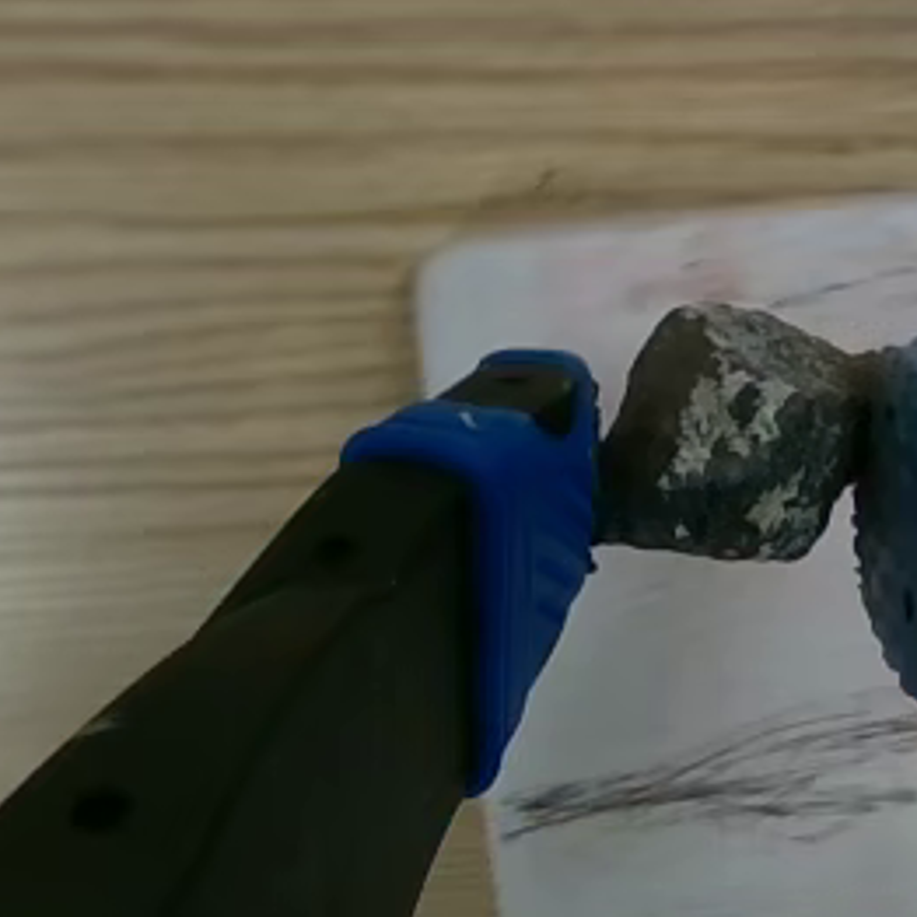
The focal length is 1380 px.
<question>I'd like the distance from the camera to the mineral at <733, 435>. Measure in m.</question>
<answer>I'd estimate 0.121 meters.</answer>
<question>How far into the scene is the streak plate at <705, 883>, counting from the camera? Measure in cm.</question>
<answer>Estimated at 17.2 centimeters.</answer>
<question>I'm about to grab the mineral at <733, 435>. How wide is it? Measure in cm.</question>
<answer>Close to 2.2 centimeters.</answer>
